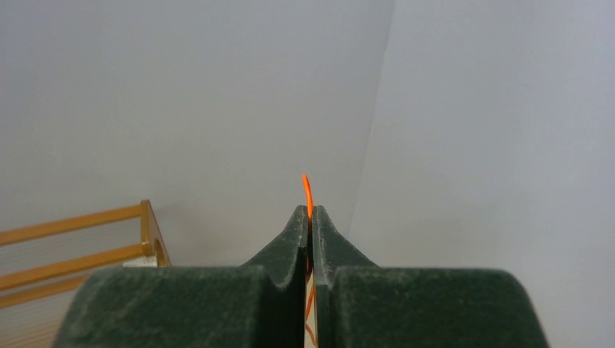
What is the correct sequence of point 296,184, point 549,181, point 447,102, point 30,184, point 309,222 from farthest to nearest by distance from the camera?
point 296,184 > point 30,184 > point 447,102 > point 549,181 > point 309,222

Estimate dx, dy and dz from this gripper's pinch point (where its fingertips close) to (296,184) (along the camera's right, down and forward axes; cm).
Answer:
(-3.5, -0.4, 52.3)

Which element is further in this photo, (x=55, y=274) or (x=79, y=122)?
(x=79, y=122)

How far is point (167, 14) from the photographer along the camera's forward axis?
16.00 inches

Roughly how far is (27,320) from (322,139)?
22.94 inches

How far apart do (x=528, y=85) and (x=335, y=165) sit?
0.400 metres

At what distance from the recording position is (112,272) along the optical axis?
0.110 feet

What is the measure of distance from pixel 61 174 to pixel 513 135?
63.6cm

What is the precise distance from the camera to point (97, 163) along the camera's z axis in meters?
0.497

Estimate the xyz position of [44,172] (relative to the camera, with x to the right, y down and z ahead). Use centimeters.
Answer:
(-41.3, -1.1, 47.8)

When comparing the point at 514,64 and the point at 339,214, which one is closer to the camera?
the point at 514,64

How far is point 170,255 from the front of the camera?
67.4 centimetres

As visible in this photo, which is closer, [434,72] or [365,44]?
[434,72]

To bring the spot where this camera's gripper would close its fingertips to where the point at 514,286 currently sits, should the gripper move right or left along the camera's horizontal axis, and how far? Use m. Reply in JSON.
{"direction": "right", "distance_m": 0.023}

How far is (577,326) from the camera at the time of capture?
0.307 m

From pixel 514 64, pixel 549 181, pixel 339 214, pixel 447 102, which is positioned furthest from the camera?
pixel 339 214

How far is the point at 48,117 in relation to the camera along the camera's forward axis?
1.422ft

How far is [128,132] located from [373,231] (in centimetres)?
51.0

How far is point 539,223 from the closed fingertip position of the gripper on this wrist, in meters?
0.306

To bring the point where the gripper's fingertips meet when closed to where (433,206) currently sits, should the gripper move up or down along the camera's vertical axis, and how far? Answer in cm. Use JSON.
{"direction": "down", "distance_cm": 2.9}

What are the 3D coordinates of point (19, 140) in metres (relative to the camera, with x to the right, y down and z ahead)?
(-0.415, -0.055, 0.439)

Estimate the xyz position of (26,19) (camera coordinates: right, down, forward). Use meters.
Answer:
(-0.334, -0.186, 0.363)

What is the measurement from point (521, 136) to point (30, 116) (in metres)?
0.621

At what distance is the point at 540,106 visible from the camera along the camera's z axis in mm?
318

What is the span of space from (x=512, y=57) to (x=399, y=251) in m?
0.384

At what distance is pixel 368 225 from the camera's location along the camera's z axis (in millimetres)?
721

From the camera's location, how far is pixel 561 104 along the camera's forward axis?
30.0cm
